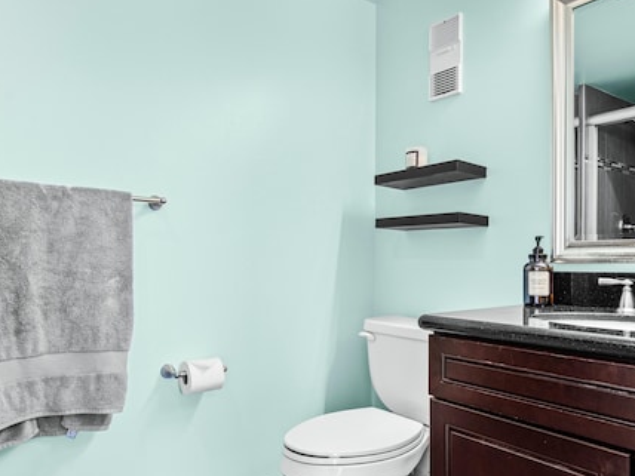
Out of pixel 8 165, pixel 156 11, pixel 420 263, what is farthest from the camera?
pixel 420 263

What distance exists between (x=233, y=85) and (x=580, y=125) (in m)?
1.21

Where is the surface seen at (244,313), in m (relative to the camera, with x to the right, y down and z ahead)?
(-0.28, 0.29, 1.95)

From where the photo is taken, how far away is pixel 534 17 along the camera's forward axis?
5.79 feet

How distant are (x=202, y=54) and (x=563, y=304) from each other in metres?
1.50

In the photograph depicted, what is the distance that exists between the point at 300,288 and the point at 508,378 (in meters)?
1.12

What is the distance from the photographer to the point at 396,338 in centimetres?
187

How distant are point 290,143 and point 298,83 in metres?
0.25

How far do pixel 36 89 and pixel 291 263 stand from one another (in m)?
1.05

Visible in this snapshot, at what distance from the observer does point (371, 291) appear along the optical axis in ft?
7.73

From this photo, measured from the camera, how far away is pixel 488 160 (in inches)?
74.5

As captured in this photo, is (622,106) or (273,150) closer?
(622,106)

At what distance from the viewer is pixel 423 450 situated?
5.41 ft

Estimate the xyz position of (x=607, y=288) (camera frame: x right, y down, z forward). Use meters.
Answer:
(0.86, 0.15, 1.51)

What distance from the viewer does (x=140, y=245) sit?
5.63 feet

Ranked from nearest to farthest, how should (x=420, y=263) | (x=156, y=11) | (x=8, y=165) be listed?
(x=8, y=165) → (x=156, y=11) → (x=420, y=263)

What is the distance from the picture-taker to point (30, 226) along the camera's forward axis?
1.47m

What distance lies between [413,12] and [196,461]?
1.98 meters

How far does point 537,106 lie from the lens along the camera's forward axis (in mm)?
1748

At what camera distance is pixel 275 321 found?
6.69 feet

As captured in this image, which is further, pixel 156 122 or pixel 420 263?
pixel 420 263

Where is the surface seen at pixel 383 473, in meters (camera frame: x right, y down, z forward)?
(0.19, 0.69, 1.50)
